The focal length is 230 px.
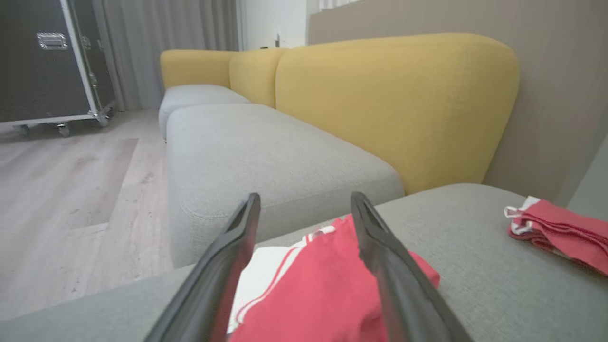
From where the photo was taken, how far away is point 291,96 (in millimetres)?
1227

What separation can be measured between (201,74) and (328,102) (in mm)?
1811

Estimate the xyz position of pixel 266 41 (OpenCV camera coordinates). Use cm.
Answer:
(-35.6, -132.4, 216.0)

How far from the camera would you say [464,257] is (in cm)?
27.8

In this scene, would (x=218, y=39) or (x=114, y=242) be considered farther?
(x=218, y=39)

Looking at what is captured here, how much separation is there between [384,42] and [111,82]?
2846 mm

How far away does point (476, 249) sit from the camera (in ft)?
0.965

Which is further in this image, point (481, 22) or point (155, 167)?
point (155, 167)

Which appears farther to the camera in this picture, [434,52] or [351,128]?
[351,128]

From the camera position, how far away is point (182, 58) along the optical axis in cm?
210.3

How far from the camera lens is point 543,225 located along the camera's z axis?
0.922 ft

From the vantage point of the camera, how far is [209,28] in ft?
9.089

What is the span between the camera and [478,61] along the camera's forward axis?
51.4 centimetres

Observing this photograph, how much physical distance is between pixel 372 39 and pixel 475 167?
1.766 feet

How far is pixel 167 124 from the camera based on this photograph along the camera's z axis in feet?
3.556

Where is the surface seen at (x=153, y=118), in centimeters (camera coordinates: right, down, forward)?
(-155.3, -65.1, 234.8)

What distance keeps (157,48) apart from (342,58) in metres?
2.744

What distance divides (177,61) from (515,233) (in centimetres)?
259.0

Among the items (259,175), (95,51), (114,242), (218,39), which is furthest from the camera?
(218,39)

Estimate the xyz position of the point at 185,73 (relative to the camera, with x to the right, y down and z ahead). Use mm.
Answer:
(-1127, -1019, 2158)

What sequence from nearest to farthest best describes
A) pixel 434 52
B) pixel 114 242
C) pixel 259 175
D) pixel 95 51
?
1. pixel 259 175
2. pixel 434 52
3. pixel 114 242
4. pixel 95 51

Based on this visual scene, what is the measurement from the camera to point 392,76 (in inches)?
25.76

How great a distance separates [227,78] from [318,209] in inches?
88.56
